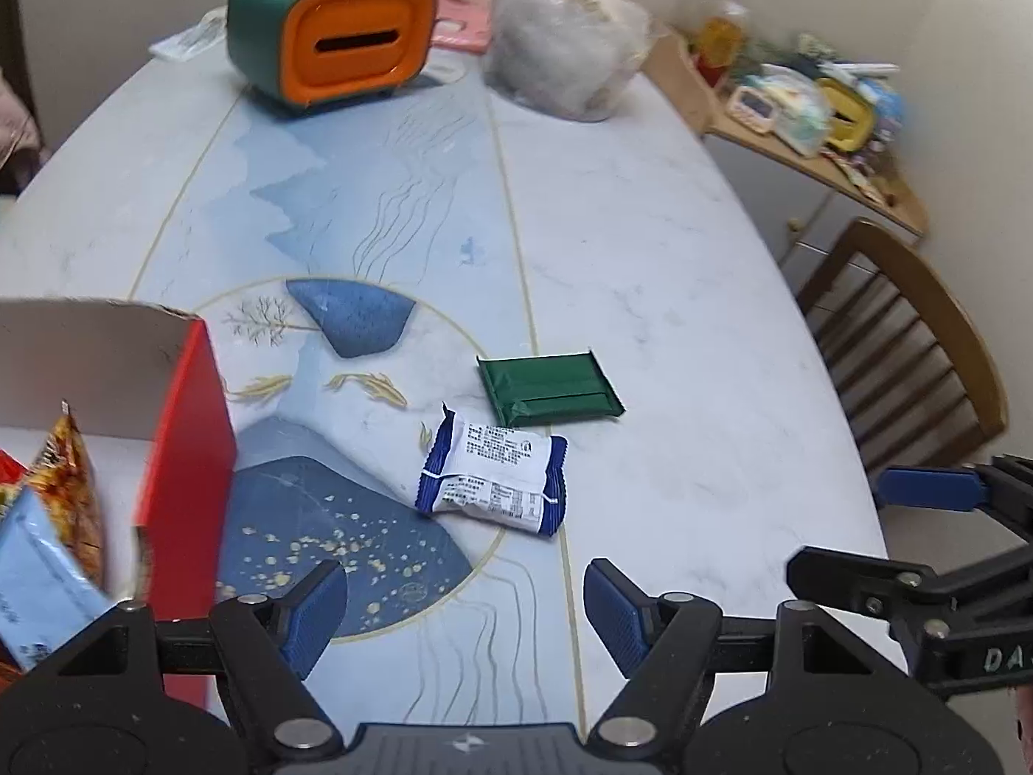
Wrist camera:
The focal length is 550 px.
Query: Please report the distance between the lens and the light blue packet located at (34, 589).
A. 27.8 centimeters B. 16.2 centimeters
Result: B
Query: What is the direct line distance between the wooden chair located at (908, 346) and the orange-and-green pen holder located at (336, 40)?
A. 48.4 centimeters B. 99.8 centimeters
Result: B
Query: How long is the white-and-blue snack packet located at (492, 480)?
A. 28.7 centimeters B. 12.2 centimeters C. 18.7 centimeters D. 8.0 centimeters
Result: D
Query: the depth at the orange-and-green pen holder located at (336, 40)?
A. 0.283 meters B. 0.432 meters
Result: B
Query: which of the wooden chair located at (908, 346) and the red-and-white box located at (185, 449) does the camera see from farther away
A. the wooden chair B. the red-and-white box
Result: A
